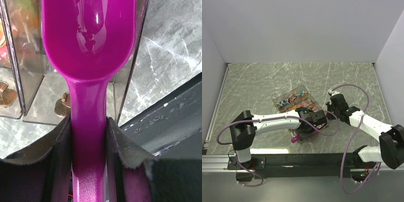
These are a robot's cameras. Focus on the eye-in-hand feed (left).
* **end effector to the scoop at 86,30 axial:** 1.8cm
